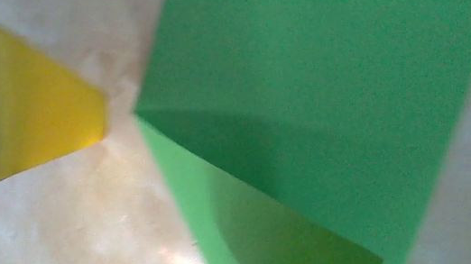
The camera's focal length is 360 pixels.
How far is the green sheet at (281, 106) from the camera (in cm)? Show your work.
Actual size ≈ 10.1 cm
Opposite edges: (146, 76), (447, 143)
Size in pixels = √((447 - 146)² + (143 - 76)²) = 308 px
Distance = focal length × actual size / size in pixels = 360 × 10.1 / 308 = 11.8 cm
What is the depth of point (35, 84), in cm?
8.5
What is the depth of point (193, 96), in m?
0.13
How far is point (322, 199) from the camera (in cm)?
10.8
